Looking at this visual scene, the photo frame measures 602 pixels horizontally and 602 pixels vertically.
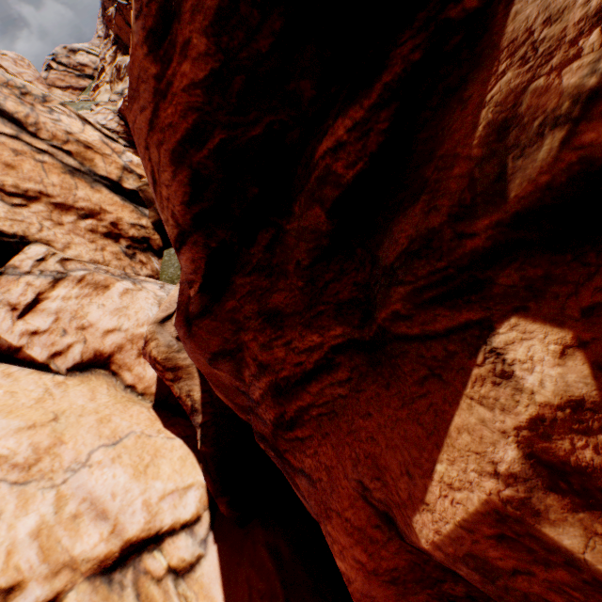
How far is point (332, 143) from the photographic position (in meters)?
2.99

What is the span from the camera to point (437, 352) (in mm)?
2498

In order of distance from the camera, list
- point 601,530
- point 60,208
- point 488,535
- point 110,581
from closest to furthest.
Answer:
1. point 601,530
2. point 488,535
3. point 110,581
4. point 60,208

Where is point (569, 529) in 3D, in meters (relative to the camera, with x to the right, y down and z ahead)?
(1.50, 1.27, 1.68)

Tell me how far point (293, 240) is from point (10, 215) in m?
15.8

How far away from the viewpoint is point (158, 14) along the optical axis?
312cm

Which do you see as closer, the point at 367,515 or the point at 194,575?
the point at 367,515

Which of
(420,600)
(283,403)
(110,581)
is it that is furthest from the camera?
(110,581)

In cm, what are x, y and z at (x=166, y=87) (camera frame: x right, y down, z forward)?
(-149, -237, 335)

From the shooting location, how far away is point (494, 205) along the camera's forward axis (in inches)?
81.0

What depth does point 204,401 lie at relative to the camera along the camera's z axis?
806cm

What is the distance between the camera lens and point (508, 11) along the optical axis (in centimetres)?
200

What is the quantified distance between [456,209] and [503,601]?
2.72m

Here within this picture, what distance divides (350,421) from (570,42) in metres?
3.41

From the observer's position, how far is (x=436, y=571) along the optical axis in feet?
9.13

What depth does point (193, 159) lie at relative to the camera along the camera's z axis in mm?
3674

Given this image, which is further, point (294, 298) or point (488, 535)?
point (294, 298)

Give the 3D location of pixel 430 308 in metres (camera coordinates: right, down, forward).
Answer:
(1.07, 0.06, 2.48)

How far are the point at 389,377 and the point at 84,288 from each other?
1347 centimetres

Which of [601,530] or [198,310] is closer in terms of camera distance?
[601,530]

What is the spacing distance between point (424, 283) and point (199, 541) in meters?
8.27

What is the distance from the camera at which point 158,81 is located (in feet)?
11.2

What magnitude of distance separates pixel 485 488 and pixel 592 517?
1.63 ft
